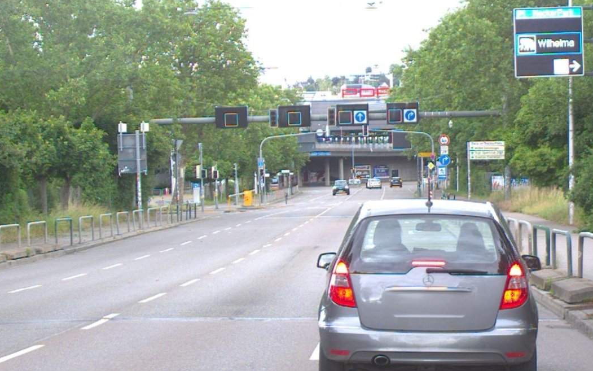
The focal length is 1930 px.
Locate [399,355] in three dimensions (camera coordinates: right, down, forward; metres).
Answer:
(0.76, 1.25, 14.29)

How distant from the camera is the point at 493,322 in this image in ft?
47.0

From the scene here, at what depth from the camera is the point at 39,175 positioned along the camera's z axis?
71.3 meters

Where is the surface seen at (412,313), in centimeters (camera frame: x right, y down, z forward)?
(87, 95, 1445)

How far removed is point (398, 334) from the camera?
14.4m

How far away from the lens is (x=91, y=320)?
2549 cm

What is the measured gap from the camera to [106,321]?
25289 millimetres

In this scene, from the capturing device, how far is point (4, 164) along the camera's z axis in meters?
70.0

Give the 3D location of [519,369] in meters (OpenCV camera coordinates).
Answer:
(1.67, 1.37, 14.44)

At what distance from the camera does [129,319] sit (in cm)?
2536

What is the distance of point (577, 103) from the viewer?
7293cm

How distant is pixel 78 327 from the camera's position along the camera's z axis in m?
24.1
